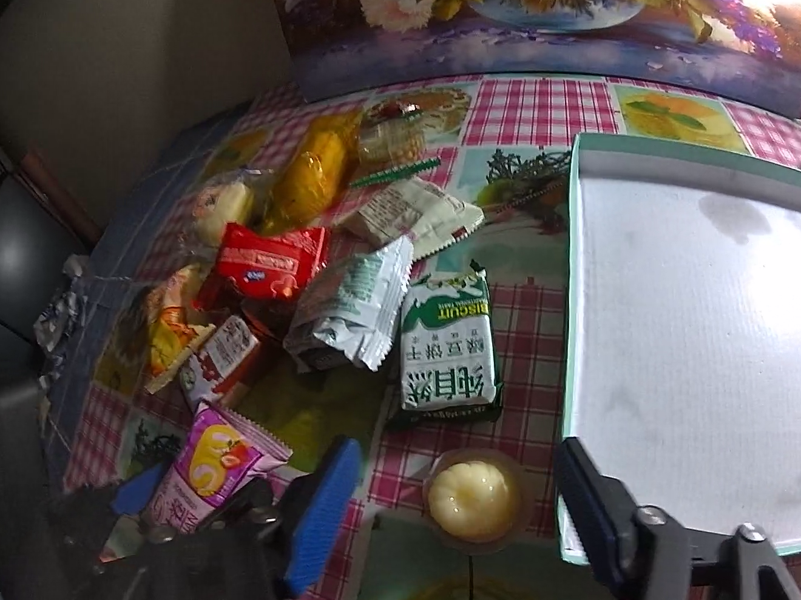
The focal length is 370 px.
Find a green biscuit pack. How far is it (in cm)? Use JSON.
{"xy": [449, 359], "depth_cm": 16.0}
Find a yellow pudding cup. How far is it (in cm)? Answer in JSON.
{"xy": [474, 498], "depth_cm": 12.3}
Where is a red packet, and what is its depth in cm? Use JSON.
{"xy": [270, 271], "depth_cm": 20.3}
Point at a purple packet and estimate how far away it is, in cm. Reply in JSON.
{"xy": [216, 474], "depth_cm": 14.9}
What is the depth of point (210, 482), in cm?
14.7
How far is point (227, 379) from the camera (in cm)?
18.9
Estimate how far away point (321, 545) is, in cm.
8.0
